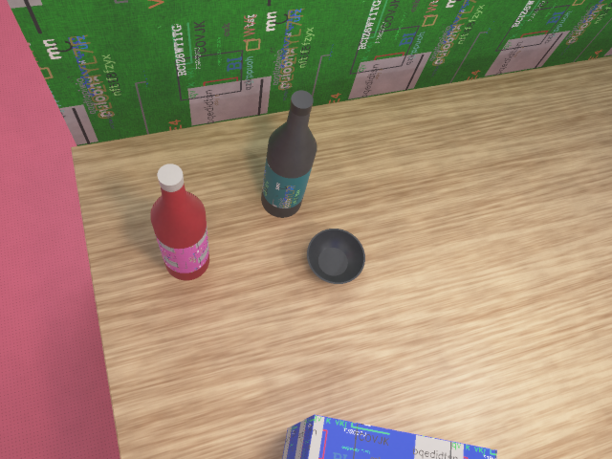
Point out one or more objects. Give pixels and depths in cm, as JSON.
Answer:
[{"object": "bowl", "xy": [336, 256], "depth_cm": 94.8}, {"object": "bottle", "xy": [289, 160], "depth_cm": 79.1}]

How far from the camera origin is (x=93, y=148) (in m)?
0.97

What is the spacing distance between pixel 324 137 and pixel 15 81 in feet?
4.44

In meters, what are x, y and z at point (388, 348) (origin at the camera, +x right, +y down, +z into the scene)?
(0.141, 0.203, 0.899)

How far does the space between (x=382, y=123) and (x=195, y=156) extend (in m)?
0.38

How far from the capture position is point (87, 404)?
57.72 inches

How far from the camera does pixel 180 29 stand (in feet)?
2.98

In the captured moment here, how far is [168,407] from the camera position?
0.82 metres

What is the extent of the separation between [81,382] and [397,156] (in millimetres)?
1086

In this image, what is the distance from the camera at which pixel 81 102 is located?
39.49 inches

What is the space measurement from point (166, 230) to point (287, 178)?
0.21 metres

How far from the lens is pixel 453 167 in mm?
1064

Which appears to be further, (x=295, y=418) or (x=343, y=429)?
(x=295, y=418)

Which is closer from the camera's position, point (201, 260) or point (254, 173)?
point (201, 260)

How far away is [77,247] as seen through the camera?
1.64 metres

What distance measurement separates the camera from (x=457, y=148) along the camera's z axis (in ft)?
3.56

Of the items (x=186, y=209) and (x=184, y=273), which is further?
(x=184, y=273)

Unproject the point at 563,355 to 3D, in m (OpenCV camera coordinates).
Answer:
(0.457, 0.223, 0.937)
